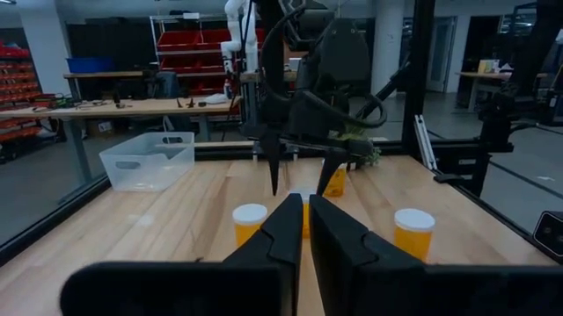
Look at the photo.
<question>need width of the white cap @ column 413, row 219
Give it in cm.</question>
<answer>4.6 centimeters</answer>
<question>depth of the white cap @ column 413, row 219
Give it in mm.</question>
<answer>342 millimeters</answer>
